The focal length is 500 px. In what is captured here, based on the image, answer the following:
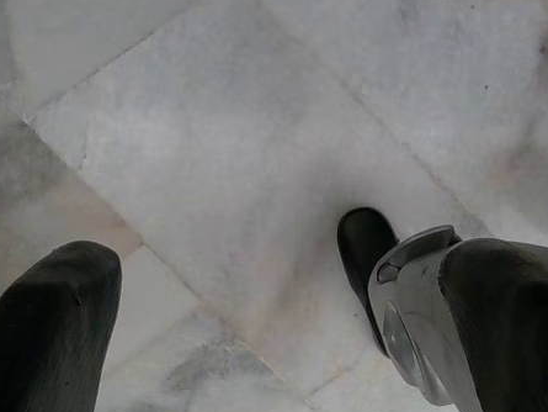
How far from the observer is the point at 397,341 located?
15.18 inches

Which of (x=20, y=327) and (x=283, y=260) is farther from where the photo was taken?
(x=283, y=260)

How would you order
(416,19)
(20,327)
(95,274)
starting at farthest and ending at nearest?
(416,19)
(95,274)
(20,327)

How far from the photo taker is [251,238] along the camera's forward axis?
24.87 inches

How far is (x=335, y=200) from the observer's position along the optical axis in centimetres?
61.9

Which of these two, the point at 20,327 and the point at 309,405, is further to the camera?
the point at 309,405

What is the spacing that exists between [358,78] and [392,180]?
5.00 inches

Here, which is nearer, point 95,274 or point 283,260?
point 95,274

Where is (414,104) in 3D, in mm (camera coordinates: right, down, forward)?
(163, -118, 602)

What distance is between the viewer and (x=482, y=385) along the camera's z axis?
88mm

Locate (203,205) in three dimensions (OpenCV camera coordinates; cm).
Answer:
(-8.9, 0.0, 63.3)

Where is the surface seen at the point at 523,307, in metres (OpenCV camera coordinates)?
(0.037, 0.015, 0.075)

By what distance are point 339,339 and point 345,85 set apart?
1.024ft

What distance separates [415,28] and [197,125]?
0.913ft

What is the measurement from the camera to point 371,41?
1.966 ft

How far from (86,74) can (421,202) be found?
1.458 ft

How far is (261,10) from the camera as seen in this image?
1.987 feet

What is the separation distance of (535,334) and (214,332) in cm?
60.6

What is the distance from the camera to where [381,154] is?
61.0cm

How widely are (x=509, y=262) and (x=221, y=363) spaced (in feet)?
1.995

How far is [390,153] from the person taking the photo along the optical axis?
0.609m

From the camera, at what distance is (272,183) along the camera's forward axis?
623mm

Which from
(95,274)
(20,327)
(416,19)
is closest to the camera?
(20,327)
